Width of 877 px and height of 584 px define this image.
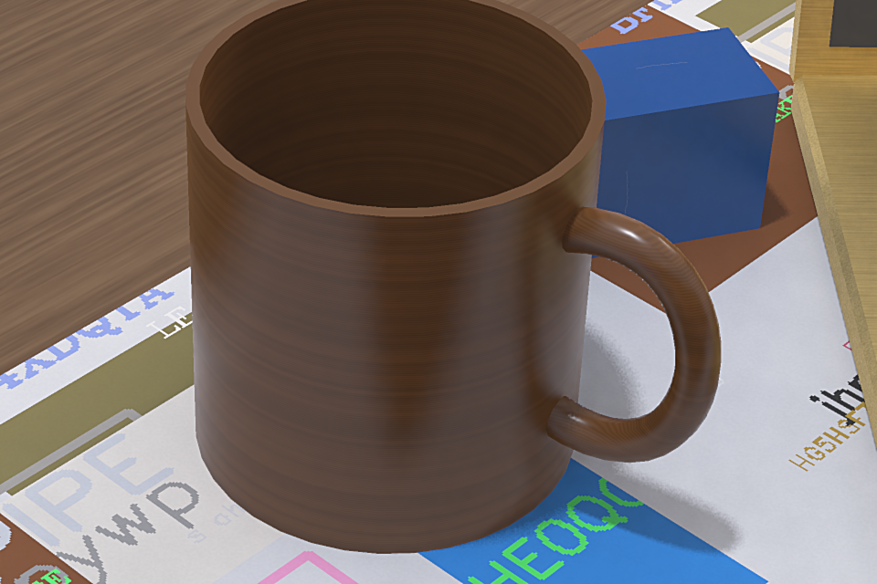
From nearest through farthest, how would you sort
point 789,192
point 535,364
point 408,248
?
point 408,248
point 535,364
point 789,192

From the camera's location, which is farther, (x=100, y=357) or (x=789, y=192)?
(x=789, y=192)

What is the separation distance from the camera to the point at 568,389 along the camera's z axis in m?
0.562

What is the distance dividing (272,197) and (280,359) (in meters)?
0.042

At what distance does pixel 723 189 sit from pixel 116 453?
0.176 m

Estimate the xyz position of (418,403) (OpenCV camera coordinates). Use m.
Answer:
(-0.004, 0.024, 0.530)

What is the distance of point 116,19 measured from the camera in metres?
2.161

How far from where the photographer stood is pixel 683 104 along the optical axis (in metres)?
0.627

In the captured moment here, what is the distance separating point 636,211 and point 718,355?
12.1 cm

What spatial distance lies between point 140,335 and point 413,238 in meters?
0.133

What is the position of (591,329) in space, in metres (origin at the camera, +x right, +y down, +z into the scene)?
(0.038, 0.010, 0.623)

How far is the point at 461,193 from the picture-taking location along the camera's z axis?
599 mm

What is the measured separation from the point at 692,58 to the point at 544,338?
13.5 cm

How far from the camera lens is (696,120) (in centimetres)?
63.0

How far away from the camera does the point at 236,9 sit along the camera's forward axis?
7.158ft

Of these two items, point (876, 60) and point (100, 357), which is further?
point (876, 60)

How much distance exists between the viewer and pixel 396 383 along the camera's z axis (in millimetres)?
526

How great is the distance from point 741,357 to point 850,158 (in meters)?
0.080

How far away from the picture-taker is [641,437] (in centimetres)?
54.4

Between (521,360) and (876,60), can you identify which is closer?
(521,360)

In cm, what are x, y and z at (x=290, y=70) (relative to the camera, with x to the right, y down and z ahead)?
(-3.4, -5.1, 57.2)

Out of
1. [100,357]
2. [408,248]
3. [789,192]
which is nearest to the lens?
[408,248]

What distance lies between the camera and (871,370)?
0.598 metres
